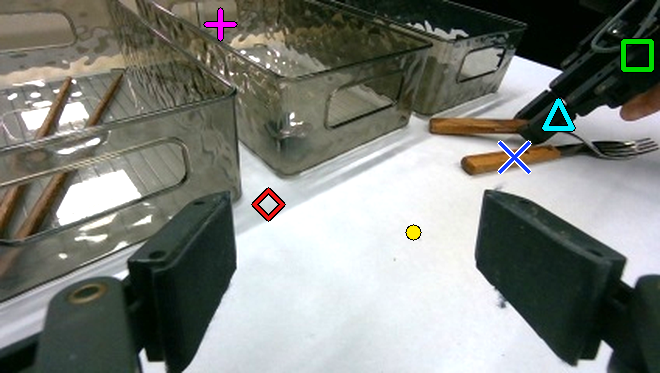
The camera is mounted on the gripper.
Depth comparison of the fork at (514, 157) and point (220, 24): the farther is point (220, 24).
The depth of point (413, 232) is 21.8 cm.
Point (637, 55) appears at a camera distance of 23.6 cm.
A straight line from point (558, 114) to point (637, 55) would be 6.3 cm long.
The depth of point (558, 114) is 28.7 cm.
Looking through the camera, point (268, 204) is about 22.6 cm away.
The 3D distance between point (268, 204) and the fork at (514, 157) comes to 20.6 cm.
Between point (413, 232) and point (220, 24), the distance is 35.5 cm.
